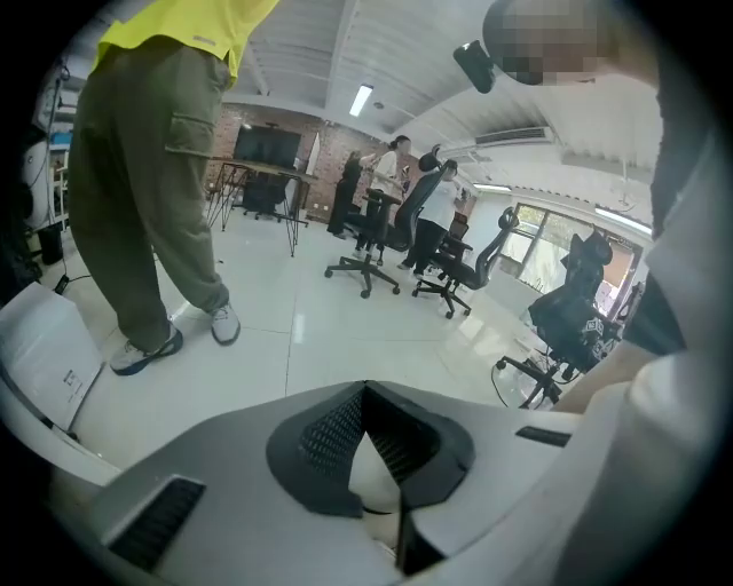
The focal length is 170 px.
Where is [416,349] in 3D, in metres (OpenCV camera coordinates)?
(0.286, 0.321, 0.933)

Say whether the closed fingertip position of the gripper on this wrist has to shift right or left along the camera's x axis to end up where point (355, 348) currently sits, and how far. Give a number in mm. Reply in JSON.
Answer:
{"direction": "left", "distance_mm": 55}

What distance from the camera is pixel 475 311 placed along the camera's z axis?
1.921 m

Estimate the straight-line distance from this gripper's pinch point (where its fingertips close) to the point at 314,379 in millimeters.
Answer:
576

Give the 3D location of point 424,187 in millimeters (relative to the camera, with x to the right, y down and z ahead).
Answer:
(462, -836, 1207)

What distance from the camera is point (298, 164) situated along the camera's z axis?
10.303 feet

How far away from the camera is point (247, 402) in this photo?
16.52 inches

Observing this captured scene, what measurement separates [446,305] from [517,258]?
4.021 meters

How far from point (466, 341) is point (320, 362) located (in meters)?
1.098

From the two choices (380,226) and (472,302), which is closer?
(380,226)

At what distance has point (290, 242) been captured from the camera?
6.071 ft

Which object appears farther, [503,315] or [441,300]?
[503,315]

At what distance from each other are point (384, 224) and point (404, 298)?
693 millimetres

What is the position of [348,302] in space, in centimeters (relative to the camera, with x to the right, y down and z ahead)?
(-11.2, 6.5, 114.9)

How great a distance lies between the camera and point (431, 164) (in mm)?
1143

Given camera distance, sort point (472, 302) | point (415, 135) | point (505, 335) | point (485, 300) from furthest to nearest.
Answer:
point (415, 135), point (485, 300), point (472, 302), point (505, 335)

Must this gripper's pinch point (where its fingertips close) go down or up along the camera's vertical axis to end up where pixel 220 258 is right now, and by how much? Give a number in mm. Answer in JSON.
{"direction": "up", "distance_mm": 318}

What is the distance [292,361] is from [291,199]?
3.616 metres

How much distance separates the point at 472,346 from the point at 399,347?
684 millimetres

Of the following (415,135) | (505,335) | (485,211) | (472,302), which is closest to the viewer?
(505,335)

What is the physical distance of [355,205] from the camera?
3544mm

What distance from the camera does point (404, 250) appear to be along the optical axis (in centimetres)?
133.6

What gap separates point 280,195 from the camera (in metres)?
2.744

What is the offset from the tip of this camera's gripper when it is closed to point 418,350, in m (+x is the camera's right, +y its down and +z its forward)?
(0.291, 0.274, 0.820)

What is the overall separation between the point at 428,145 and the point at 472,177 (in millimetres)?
1668

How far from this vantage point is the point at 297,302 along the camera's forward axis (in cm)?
96.0

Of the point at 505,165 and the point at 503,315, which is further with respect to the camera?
the point at 505,165
